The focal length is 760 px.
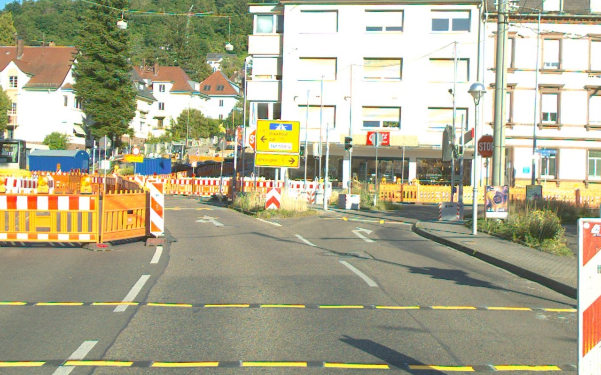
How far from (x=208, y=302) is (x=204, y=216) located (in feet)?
56.1

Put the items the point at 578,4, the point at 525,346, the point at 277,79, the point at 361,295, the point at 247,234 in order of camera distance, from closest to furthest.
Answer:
the point at 525,346 → the point at 361,295 → the point at 247,234 → the point at 578,4 → the point at 277,79

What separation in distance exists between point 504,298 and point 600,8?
42999 millimetres

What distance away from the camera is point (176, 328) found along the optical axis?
751 centimetres

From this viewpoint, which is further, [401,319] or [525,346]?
[401,319]

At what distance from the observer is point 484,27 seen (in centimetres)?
4761

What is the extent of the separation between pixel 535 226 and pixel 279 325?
37.3 feet

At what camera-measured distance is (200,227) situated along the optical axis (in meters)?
21.2

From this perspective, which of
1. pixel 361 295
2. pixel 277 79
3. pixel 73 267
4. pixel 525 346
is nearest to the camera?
pixel 525 346

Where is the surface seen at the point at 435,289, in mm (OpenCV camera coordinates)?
(1843, 1328, 10401)

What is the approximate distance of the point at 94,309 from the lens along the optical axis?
8.53 meters

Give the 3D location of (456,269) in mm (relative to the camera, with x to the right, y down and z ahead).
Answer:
(2587, 1300, 12609)

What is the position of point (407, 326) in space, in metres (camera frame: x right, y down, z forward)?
(1.10, 1.37, 7.85)

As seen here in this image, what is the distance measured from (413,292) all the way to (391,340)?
3.17 m

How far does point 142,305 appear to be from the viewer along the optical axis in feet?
29.2

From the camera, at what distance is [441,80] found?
48139 millimetres

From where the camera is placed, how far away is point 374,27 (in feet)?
161

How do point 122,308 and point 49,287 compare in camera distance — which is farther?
point 49,287

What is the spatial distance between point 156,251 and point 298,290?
553 centimetres

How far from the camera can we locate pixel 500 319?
8.20 m

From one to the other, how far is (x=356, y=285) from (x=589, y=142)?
40901 mm

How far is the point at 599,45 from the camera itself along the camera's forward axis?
47.7 m

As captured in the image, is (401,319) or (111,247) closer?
(401,319)
